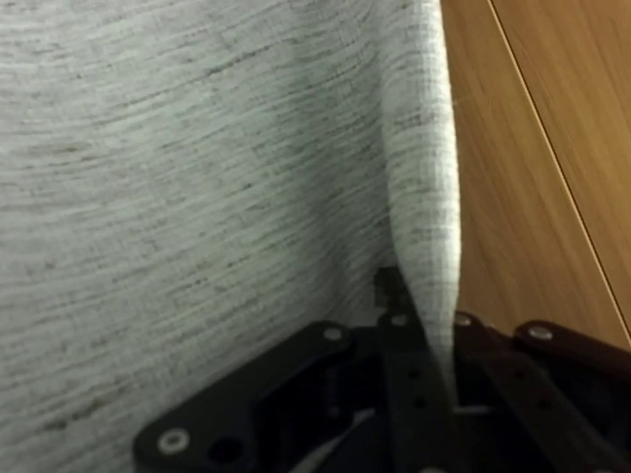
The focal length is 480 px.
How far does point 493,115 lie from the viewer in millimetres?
949

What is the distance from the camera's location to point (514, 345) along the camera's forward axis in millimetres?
122

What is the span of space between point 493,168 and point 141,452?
98.9 centimetres

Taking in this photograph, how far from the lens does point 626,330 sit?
88.3 cm

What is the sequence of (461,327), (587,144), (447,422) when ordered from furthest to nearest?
(587,144) → (461,327) → (447,422)

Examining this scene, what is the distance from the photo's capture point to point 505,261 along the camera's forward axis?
998mm

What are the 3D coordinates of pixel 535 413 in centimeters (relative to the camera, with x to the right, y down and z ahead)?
(3.9, 3.2, 8.7)

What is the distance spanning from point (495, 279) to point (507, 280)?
0.076ft

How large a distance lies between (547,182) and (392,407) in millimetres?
938

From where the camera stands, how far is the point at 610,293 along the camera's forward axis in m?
0.886

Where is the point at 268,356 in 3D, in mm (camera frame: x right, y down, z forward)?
(-11, 27, 109)

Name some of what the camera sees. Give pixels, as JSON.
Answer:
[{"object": "curtain", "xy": [150, 197]}]

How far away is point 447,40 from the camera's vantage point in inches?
38.26

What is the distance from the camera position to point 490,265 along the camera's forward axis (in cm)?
102.2

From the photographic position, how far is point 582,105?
2.809ft

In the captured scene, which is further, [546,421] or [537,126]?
[537,126]

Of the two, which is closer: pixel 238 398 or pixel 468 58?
pixel 238 398
